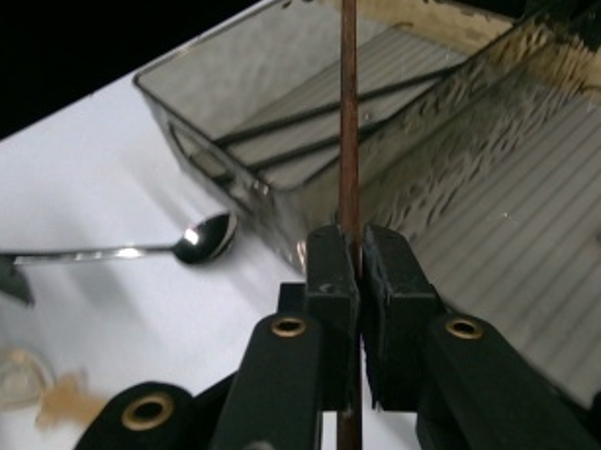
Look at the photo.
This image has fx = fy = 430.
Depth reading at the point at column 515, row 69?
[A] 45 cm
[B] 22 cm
[B]
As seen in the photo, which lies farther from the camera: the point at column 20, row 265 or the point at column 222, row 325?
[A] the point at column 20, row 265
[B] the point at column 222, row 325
[A]
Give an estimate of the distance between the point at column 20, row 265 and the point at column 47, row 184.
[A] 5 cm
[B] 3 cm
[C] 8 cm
[C]
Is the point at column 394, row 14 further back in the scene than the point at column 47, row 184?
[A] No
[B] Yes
[B]
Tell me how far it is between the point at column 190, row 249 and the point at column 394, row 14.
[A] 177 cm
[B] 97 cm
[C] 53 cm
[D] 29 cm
[D]
